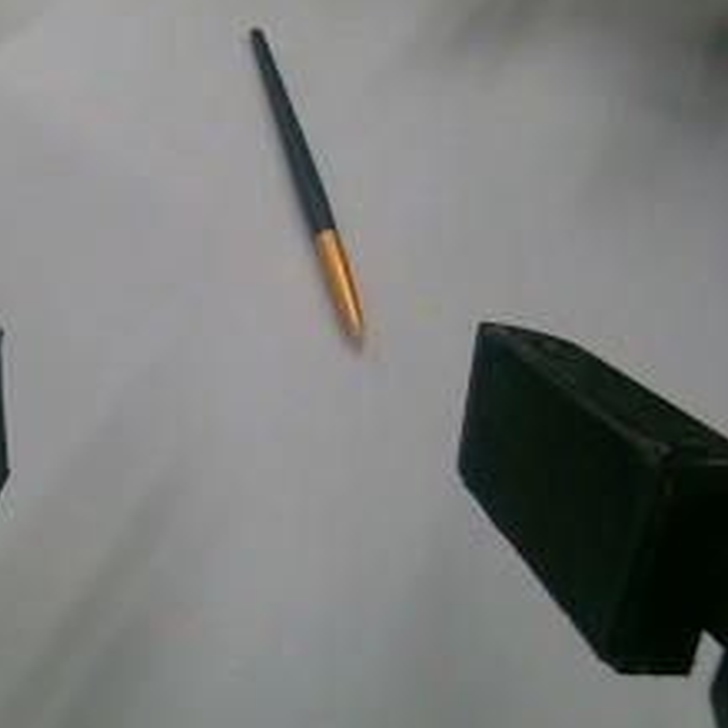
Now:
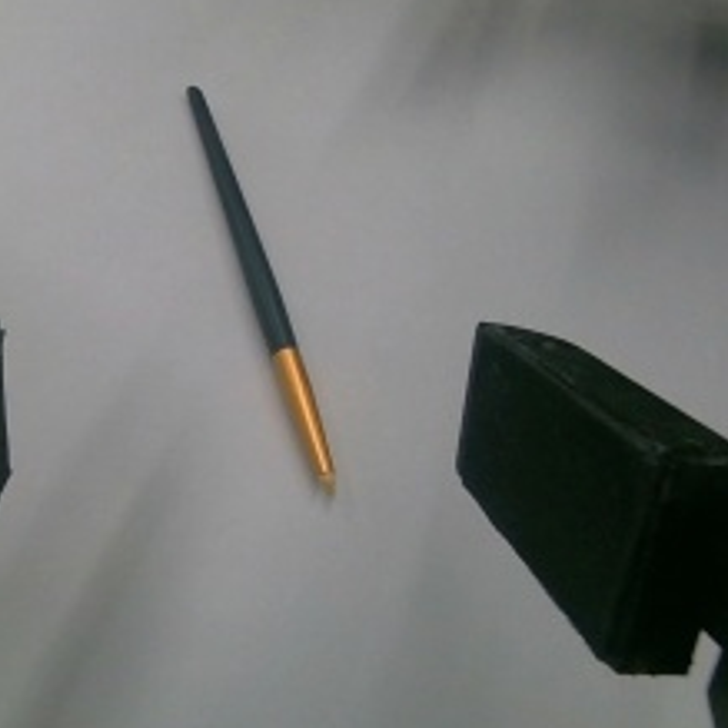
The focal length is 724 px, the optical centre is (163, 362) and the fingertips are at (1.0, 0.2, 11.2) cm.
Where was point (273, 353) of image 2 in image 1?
[315, 236]
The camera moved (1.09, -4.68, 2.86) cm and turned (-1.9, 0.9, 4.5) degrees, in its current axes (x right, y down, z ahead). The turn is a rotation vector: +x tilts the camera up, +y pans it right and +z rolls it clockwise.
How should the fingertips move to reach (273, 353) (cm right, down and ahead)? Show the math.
Match in image 1: (315, 236)
Lens distortion: small
Without the rotation = (315, 236) rotated by (1.9, -0.9, -4.5) degrees = (293, 200)
Parallax in y = 200 − 353 = -153 px
Pixels from centre = 200 − 362 = -162 px
Depth = (focal length × move down − pixels from centre × move ahead) ÷ parallax = (724 × (-4.68) − (-162) × 2.86) ÷ (-153) = (-3388.32 − (-463.32)) ÷ (-153) = -2925 ÷ (-153) = 19.1 cm
Right of the camera = (x − centre x) × depth ÷ focal length = (273 − 163) × 19.1 ÷ 724 = 2.9 cm
Down from the camera = (y − centre y) × depth ÷ focal length = (353 − 362) × 19.1 ÷ 724 = -0.2 cm
Offset = (right, down, depth) − fingertips = (2.9, -0.2, 19.1) − (1.0, 0.2, 11.2) = (1.9, -0.4, 7.9) cm
Between the fingers? no
